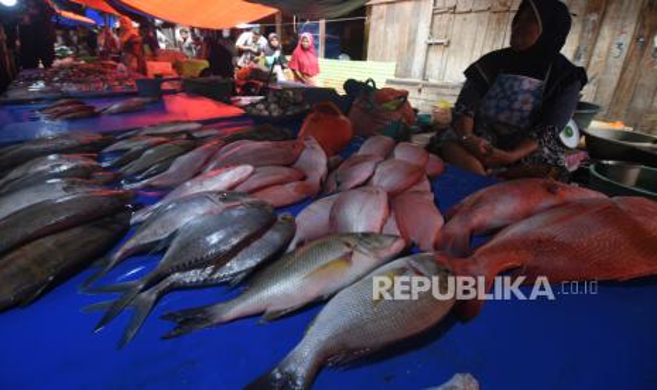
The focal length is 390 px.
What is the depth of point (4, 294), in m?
0.721
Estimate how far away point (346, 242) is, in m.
0.790
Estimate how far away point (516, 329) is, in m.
0.717
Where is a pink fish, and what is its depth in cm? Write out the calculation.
Position in the image: (503, 209)
Edge pixels: (441, 233), (602, 194)
Apparent size = sqrt((602 - 441)^2 + (233 - 194)^2) = 166 px
Real size: about 40.0 cm
Distance = focal length * real size / apparent size = 390 * 40.0 / 166 = 94.0 cm
